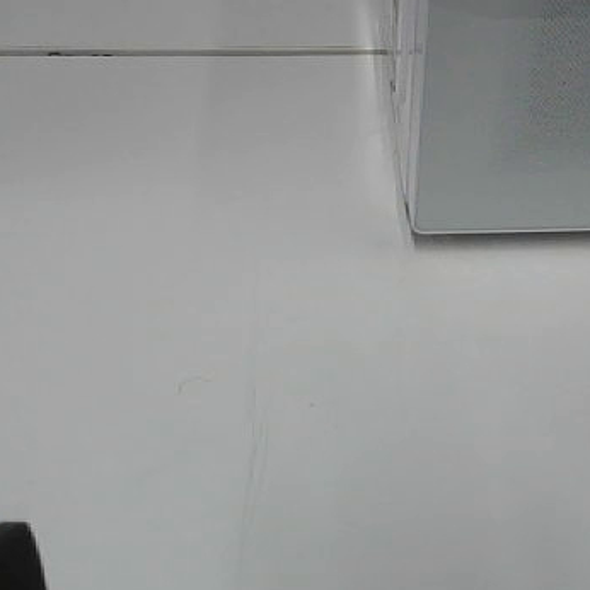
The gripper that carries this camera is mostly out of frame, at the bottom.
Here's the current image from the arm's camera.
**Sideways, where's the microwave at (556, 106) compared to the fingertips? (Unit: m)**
0.100 meters to the right

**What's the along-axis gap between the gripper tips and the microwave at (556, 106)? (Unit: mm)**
394 millimeters

